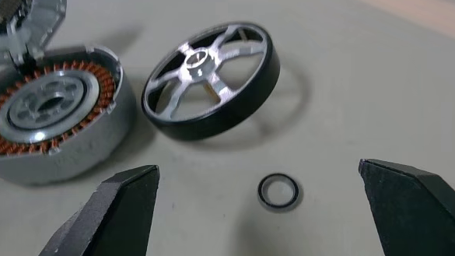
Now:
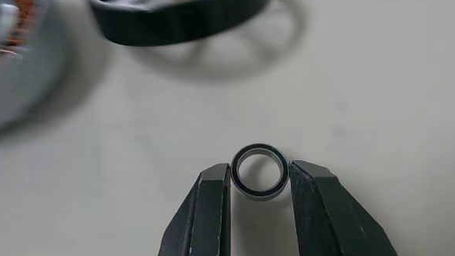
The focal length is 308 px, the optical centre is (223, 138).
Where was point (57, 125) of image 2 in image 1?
[128, 162]
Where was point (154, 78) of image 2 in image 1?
hidden
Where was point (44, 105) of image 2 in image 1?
[115, 149]
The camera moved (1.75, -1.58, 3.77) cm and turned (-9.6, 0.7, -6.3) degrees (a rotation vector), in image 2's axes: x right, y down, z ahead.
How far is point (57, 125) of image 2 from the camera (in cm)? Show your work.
Match in image 1: (128, 162)
Lens distortion: small
Corrected for the turn = (128, 162) rotated by (9.6, -0.7, 6.3) degrees = (124, 99)
Disparity in x = 124 - 57 = 67 px
Pixels from centre = 124 - 223 = -99 px
Depth = (focal length * move right - pixels from centre * move ahead) / disparity = (308 * 1.75 - (-99) * 3.77) / 67 = (539 - (-373.23)) / 67 = 912.23 / 67 = 13.6 cm
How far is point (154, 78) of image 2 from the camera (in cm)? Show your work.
Match in image 1: hidden, so can't triangulate
Depth: about 14.6 cm
